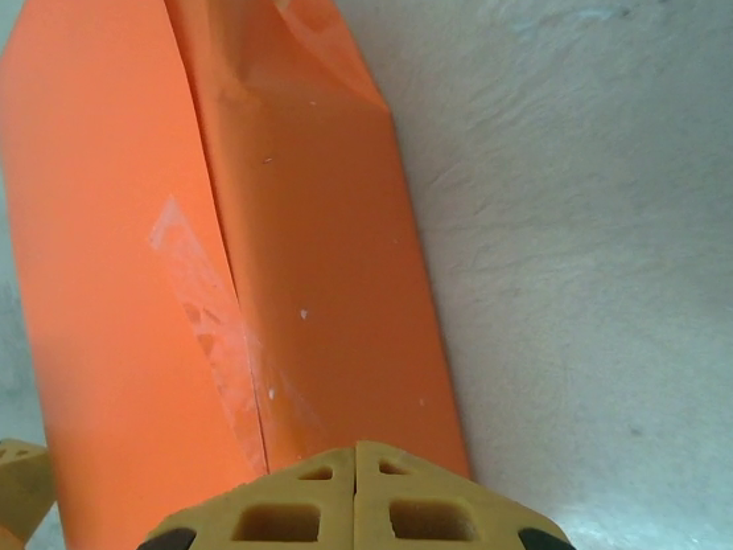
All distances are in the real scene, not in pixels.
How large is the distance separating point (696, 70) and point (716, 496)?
95 millimetres

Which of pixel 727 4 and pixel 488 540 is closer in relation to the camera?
pixel 488 540

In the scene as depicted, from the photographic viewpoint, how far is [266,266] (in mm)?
111

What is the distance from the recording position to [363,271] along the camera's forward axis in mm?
135

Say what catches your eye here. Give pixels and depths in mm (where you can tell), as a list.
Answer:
- clear tape strip (204, 302)
- paper (97, 232): 149 mm

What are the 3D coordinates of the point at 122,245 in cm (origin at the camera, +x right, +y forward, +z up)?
(-6.7, 14.0, 0.8)

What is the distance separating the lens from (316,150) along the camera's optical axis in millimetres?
128

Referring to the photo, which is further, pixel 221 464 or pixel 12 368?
pixel 12 368

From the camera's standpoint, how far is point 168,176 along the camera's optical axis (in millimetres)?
121

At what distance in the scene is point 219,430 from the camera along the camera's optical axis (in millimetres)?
120

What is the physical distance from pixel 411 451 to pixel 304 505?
2.82 inches

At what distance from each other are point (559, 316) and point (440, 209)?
0.152 feet

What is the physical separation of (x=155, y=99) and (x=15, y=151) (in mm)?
101

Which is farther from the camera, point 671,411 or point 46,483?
point 46,483

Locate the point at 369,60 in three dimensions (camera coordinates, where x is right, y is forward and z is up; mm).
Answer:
(1, 168, 69)

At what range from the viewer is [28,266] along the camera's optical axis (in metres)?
0.191

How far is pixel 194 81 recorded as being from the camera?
0.112 meters

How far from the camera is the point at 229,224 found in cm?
11.1
